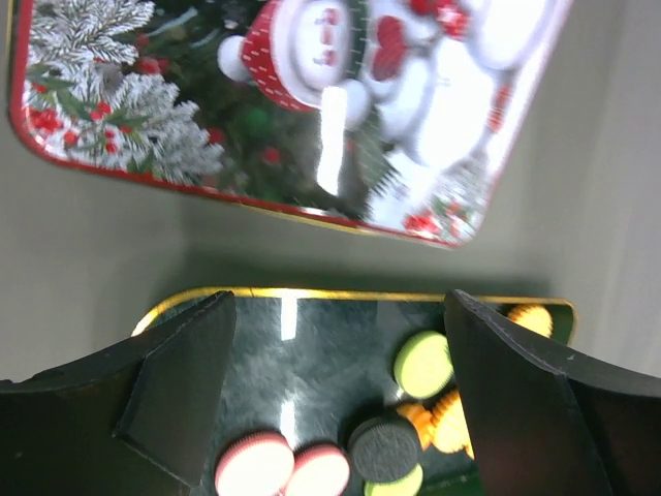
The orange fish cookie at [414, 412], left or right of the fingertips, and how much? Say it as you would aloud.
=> fifty-three millimetres to the right
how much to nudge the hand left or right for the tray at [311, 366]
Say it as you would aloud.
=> fifteen millimetres to the left
